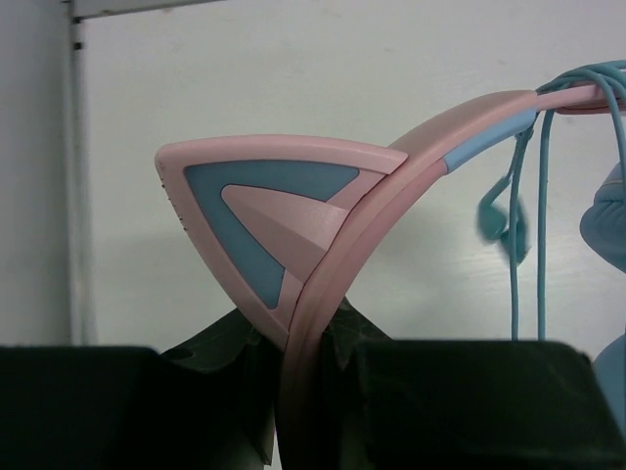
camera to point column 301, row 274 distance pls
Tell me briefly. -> Close to 8.5 centimetres.
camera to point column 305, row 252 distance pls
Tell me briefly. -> Close to 8.4 centimetres.
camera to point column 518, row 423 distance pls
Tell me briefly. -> Close to 3.0 centimetres.
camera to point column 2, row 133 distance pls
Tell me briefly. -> Close to 40.4 centimetres.
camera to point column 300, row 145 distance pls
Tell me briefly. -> Close to 8.1 centimetres.
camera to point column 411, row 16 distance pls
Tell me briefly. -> Close to 36.8 centimetres.
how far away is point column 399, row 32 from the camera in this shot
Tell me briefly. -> About 36.8 centimetres from the camera.
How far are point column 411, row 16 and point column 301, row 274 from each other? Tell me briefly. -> Close to 37.4 centimetres.
